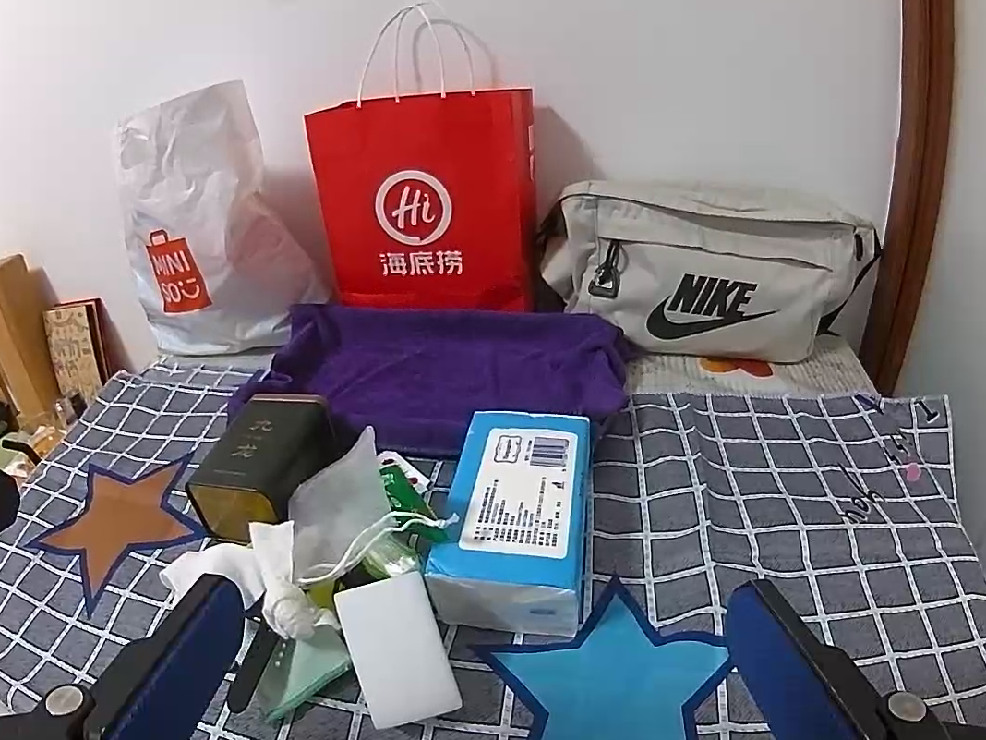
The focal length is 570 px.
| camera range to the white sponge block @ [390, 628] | 0.29 m |
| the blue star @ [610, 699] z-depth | 0.29 m |
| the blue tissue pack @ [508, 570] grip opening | 0.08 m |
